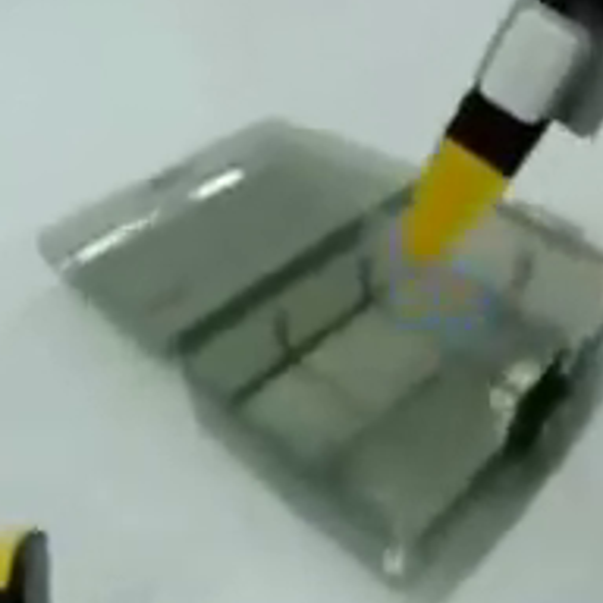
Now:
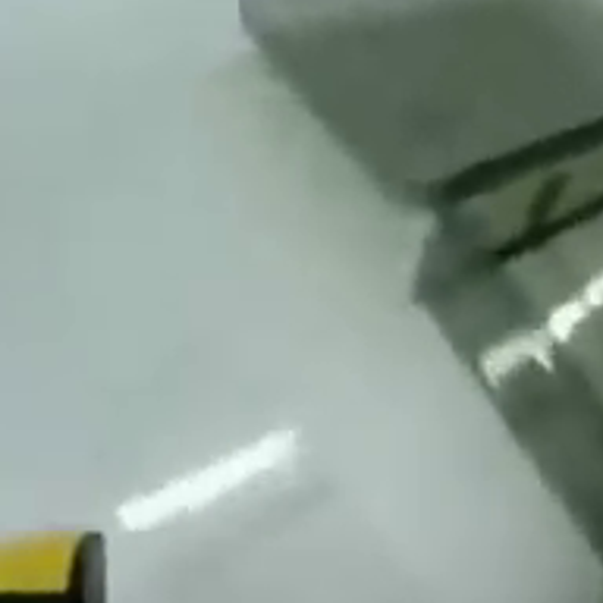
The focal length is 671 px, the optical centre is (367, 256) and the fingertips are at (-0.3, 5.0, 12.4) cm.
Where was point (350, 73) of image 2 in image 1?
[125, 276]
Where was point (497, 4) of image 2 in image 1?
[238, 183]
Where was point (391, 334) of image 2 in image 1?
[186, 469]
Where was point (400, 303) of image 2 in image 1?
[191, 442]
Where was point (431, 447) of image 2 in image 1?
[234, 538]
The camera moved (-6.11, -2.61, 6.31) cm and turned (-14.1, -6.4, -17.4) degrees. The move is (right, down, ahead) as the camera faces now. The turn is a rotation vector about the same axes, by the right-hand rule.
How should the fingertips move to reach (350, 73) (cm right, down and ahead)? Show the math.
Same point in image 1: (125, 276)
Lens distortion: too large to triangulate
Estimated depth ≈ 23.3 cm
Right of the camera = (x − centre x) × depth / focal length = (350 − 367) × 23.3 / 671 = -0.6 cm
Down from the camera = (y − centre y) × depth / focal length = (73 − 256) × 23.3 / 671 = -6.4 cm
Offset = (right, down, depth) − fingertips = (-0.6, -6.4, 23.3) − (-0.3, 5.0, 12.4) = (-0.3, -11.4, 10.9) cm
Is that point where the fingertips would close? no
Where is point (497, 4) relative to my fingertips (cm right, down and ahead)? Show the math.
Same point in image 1: (238, 183)
Lens distortion: too large to triangulate
Estimated depth ≈ 28.7 cm
Right of the camera ≈ 6.0 cm
Down from the camera ≈ -11.5 cm
Offset = (right, down, depth) − fingertips = (6.0, -11.5, 28.7) − (-0.3, 5.0, 12.4) = (6.3, -16.5, 16.3) cm
Is that point where the fingertips would close? no
